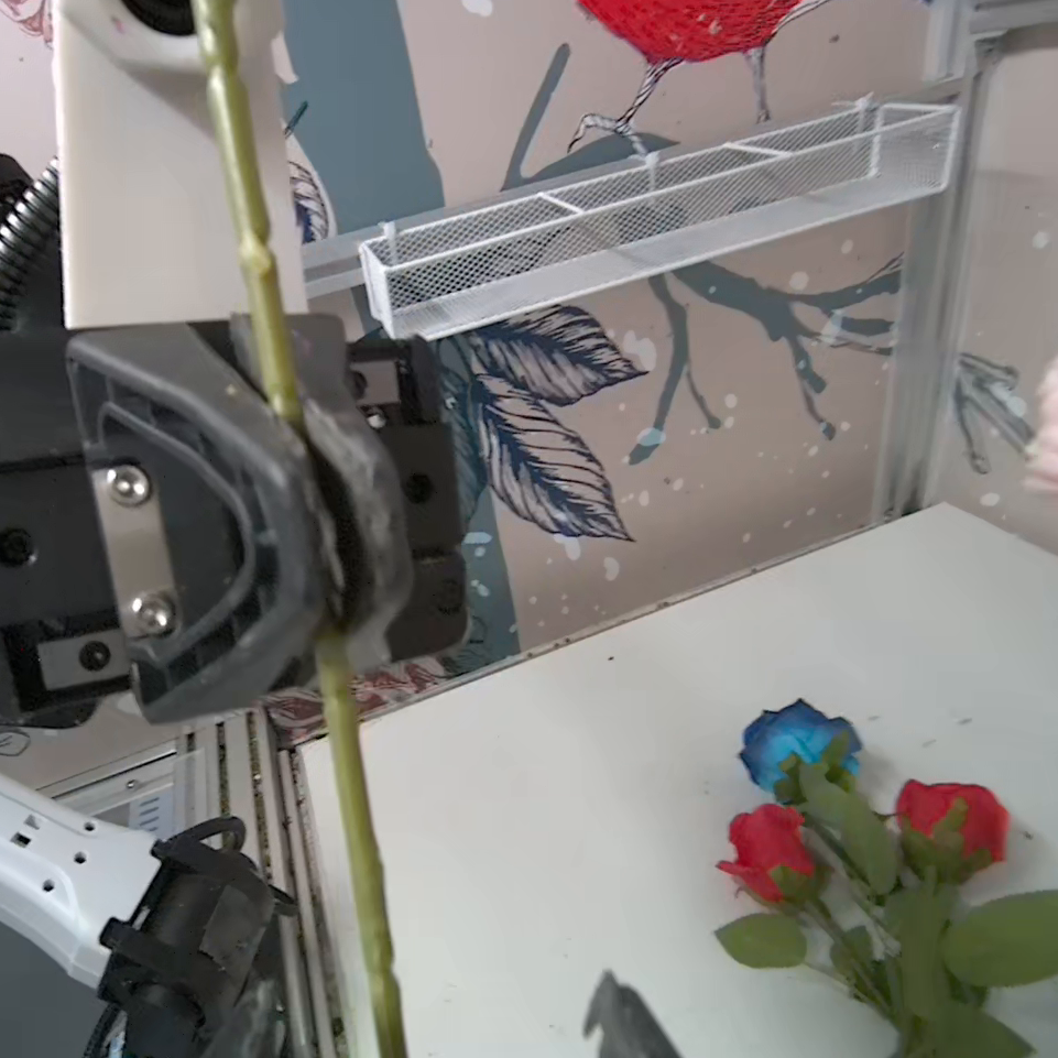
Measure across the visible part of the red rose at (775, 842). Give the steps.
Real size ~ 5.5 cm
Edges: (744, 883), (798, 813)
Apparent size = sqrt((798 - 744)**2 + (883 - 813)**2) = 88 px
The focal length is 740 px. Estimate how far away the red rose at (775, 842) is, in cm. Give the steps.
Distance = focal length * real size / apparent size = 740 * 5.5 / 88 = 46.2 cm
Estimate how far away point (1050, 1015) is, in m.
0.40
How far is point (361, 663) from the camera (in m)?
0.10
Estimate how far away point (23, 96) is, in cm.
48.1
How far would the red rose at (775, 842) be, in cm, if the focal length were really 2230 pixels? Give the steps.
Distance = focal length * real size / apparent size = 2230 * 5.5 / 88 = 139.4 cm
